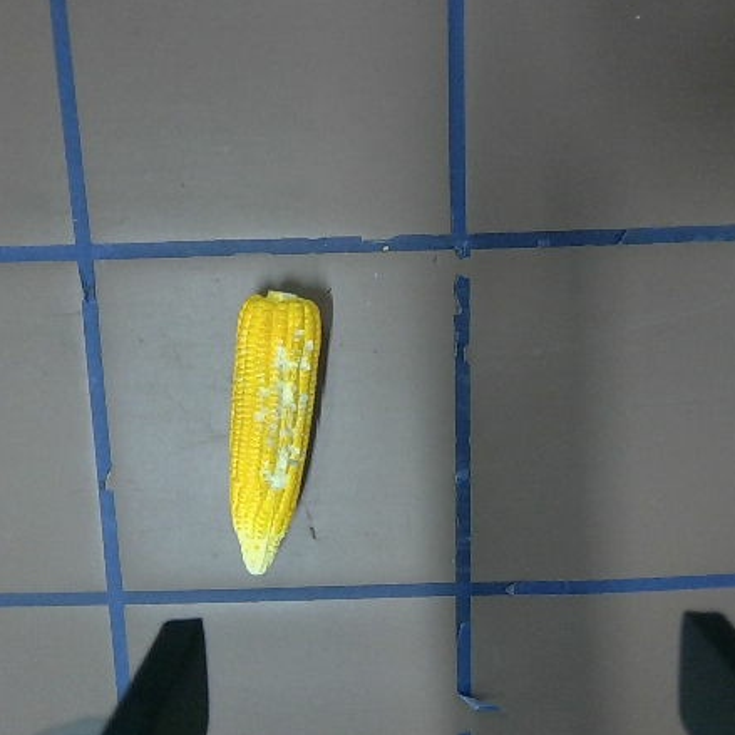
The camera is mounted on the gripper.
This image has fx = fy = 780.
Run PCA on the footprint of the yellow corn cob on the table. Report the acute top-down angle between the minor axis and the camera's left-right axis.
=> 3°.
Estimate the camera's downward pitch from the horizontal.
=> 78°.
